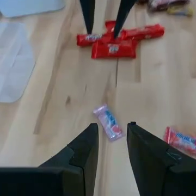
What's the pink candy at 108,122's width?
[a] 2.4 centimeters
[b] 4.1 centimeters
=> [a]
How long is the pink candy at 108,122 please?
[a] 21.4 centimeters
[b] 6.0 centimeters
[c] 11.3 centimeters
[d] 40.3 centimeters
=> [b]
Okay, the pink candy at 108,122 versus the pink-red candy at 188,142: which one's closer to the camera?
[a] the pink candy
[b] the pink-red candy
=> [b]
